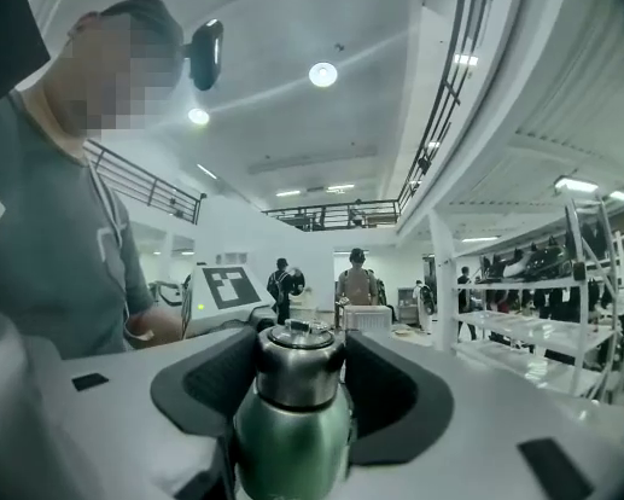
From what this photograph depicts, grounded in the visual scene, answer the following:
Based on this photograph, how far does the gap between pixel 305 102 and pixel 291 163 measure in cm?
248.8

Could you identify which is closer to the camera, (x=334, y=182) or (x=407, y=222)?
(x=407, y=222)

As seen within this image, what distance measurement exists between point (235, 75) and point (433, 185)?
4260mm

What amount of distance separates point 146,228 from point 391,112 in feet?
23.157

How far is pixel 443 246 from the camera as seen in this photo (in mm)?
2432

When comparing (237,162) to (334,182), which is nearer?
(237,162)

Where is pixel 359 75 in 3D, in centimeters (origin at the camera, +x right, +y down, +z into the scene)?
(101.8, -354.4, 277.3)

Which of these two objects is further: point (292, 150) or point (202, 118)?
point (292, 150)

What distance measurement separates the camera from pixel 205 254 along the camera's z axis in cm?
419.0

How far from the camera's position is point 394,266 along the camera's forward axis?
5723 millimetres

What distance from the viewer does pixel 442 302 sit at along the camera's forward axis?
232.3 centimetres

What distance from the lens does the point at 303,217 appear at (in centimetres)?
581.1

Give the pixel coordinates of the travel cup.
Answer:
(292, 446)

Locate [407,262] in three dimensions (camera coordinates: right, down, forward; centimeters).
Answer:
(313.7, 43.6, 566.0)

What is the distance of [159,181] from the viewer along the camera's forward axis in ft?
13.721

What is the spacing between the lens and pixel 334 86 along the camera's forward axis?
3.107 metres

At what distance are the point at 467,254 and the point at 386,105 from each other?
3.792 meters

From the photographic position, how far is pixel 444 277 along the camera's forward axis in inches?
92.29
